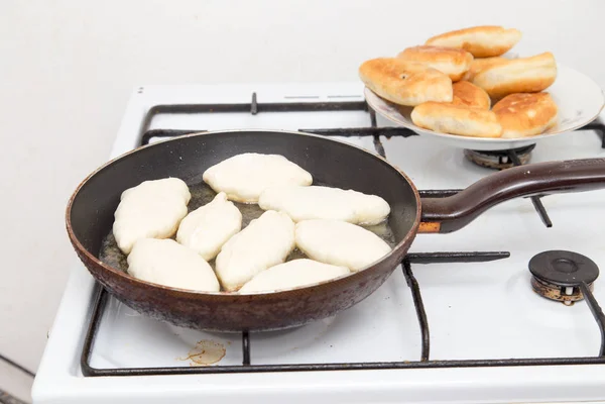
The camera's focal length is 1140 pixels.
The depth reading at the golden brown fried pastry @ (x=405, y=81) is 105.0 centimeters.
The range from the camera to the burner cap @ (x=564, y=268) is 88.5 centimeters.
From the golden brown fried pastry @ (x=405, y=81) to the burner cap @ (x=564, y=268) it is 25.6 centimeters.
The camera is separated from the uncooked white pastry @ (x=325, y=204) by 91.4 centimeters.
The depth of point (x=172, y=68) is 140.2 centimeters.
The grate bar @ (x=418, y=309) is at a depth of 83.1 centimeters.
